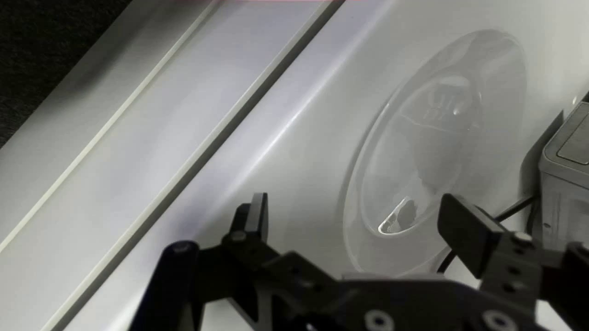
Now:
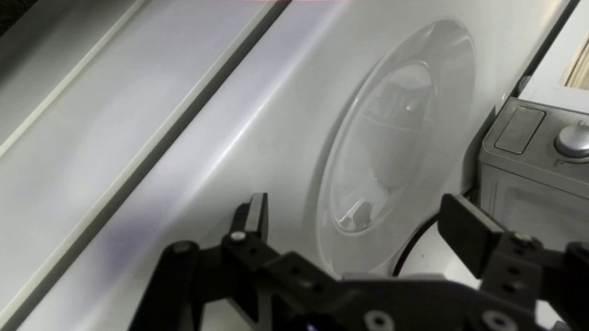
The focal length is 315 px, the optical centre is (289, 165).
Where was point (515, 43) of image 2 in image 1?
[588, 43]
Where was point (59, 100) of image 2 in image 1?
[136, 101]
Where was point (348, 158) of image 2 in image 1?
[380, 163]
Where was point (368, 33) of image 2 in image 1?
[401, 46]
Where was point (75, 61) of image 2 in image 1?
[150, 67]
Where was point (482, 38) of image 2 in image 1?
[541, 41]
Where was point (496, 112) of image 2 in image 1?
[564, 117]
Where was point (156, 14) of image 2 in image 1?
[216, 25]
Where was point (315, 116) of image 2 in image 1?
[346, 124]
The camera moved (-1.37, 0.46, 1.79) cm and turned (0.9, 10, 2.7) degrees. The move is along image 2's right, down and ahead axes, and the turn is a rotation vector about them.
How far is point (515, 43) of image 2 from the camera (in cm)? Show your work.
Same point in image 1: (588, 43)
Lens distortion: small
Corrected for the turn = (588, 43) rotated by (-0.9, -10, -2.7) degrees = (491, 53)
Disparity in x = 491 - 515 = -24 px
Pixels from centre = 491 - 289 = 202 px
Depth = (focal length * move right - pixels from centre * move ahead) / disparity = (315 * (-1.37) - 202 * 1.79) / (-24) = (-431.55 - 361.58) / (-24) = -793.13 / (-24) = 33.0 cm
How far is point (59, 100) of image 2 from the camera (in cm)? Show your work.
Same point in image 1: (136, 101)
Lens distortion: small
Corrected for the turn = (136, 101) rotated by (-0.9, -10, -2.7) degrees = (58, 109)
Disparity in y = 109 - 100 = 9 px, too small to triangulate
Depth by eye: about 27.9 cm
